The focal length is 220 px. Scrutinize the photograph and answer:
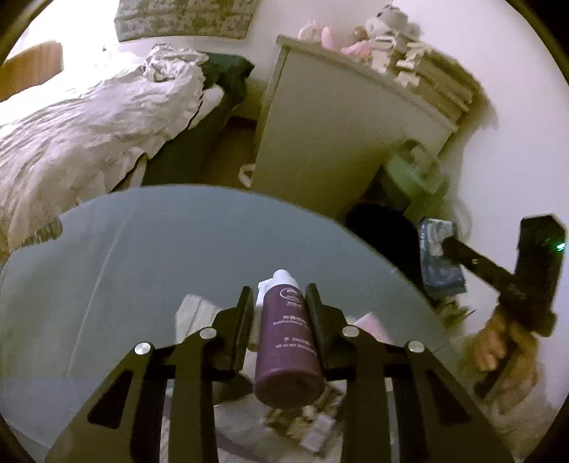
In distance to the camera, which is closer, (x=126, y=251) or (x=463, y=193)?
(x=126, y=251)

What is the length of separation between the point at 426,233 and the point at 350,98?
45.8 cm

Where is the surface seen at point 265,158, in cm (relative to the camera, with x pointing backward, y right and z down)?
(-61.7, -4.3, -23.4)

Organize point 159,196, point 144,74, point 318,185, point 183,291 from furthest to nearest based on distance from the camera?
point 144,74 → point 318,185 → point 159,196 → point 183,291

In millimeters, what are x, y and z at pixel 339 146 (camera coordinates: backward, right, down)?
(-573, 169, -262)

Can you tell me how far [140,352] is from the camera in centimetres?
6.3

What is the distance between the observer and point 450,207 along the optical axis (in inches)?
21.21

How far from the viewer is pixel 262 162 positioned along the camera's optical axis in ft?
2.06

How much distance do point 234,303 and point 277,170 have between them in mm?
549

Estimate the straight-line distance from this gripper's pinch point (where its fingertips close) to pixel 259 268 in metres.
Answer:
0.06

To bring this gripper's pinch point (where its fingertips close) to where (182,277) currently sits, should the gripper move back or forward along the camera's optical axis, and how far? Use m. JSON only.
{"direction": "forward", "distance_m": 0.033}

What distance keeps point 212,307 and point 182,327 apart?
29 mm

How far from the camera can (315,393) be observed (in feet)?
0.21

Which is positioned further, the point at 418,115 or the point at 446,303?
the point at 418,115

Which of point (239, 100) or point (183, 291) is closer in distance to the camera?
point (183, 291)

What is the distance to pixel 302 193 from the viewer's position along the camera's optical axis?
71.5cm

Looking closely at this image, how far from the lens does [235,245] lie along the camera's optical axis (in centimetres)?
19.9

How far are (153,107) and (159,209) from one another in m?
0.55

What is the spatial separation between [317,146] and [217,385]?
602 millimetres

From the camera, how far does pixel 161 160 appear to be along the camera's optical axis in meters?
0.52

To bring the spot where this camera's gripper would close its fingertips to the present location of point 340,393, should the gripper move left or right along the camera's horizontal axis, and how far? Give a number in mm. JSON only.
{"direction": "right", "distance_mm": 48}

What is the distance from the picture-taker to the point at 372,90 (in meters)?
0.43

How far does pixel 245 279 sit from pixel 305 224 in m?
0.10

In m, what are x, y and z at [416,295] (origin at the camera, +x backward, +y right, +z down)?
(-0.224, 0.166, 0.070)

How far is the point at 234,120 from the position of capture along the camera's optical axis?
5.172ft

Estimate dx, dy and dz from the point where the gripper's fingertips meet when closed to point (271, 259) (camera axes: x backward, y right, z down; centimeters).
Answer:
(-7.1, -0.8, -1.6)

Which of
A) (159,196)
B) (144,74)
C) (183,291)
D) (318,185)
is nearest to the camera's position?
(183,291)
